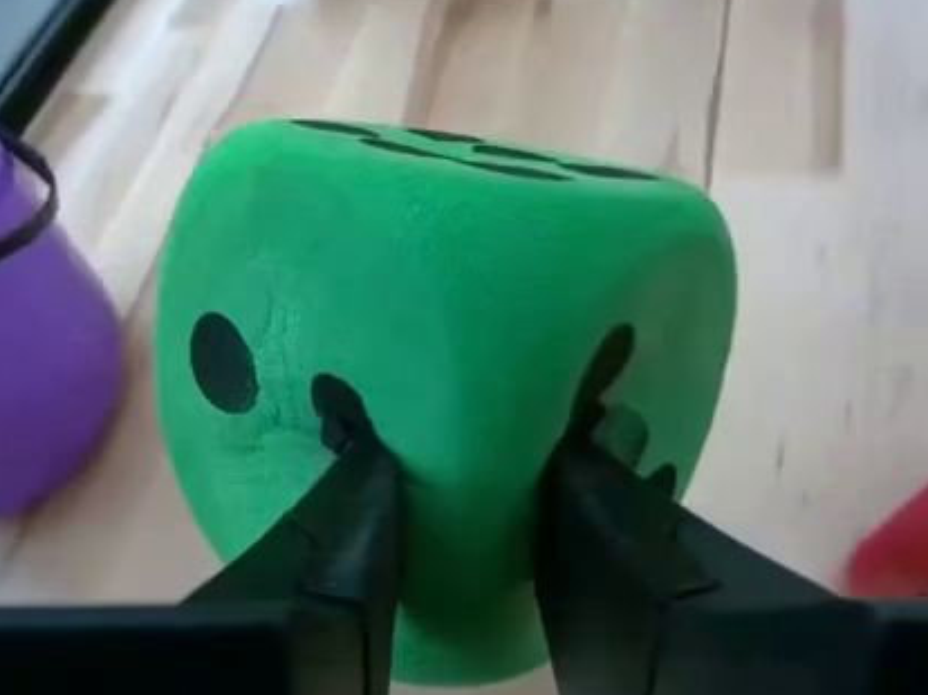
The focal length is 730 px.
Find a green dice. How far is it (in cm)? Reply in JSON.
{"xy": [422, 263], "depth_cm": 8.5}
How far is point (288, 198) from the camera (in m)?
0.098
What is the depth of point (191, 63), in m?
0.402
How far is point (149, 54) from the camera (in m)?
0.418
